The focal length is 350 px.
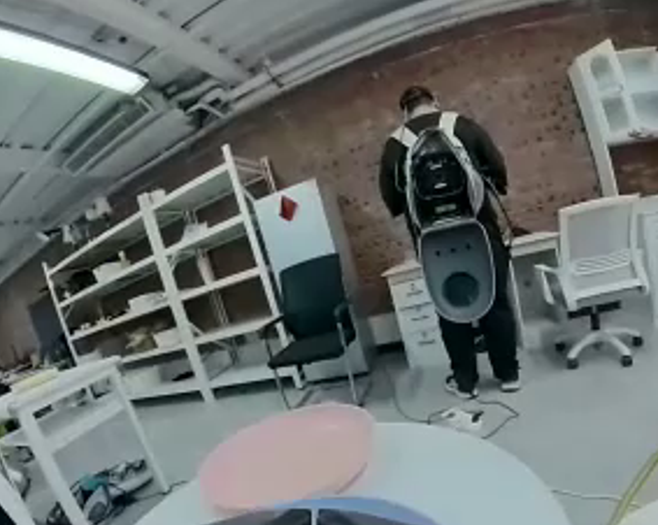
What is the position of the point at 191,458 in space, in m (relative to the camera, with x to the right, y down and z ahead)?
(-0.872, 1.210, 1.891)

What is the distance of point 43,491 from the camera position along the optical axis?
5.723ft

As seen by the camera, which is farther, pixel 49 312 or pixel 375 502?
pixel 49 312

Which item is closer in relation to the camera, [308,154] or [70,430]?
[70,430]

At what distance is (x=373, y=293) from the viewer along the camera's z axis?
3.077 m

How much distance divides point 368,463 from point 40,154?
4116 mm

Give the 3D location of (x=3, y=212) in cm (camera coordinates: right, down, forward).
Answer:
(-404.7, -82.9, 354.3)

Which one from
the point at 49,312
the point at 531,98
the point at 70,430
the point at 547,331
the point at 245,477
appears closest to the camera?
the point at 245,477

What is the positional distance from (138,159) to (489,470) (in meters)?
4.082

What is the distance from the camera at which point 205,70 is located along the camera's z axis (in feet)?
9.117

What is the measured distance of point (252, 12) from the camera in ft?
8.188

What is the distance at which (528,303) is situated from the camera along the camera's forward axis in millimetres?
2403

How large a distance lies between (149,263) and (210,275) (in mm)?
585

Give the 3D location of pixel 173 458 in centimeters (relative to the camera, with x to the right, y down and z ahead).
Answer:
(-102.9, 125.1, 193.8)

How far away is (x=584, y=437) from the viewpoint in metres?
1.122

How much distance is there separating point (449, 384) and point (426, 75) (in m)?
2.419

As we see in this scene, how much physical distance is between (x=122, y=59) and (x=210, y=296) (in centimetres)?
228.2

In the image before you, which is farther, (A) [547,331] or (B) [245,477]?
(A) [547,331]

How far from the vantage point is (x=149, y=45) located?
240.5cm

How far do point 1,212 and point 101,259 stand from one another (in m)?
1.521

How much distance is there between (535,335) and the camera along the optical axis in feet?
7.171

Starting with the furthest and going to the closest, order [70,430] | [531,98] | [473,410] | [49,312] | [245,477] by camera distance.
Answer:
[49,312], [531,98], [473,410], [70,430], [245,477]

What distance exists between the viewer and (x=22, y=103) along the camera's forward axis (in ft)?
7.350
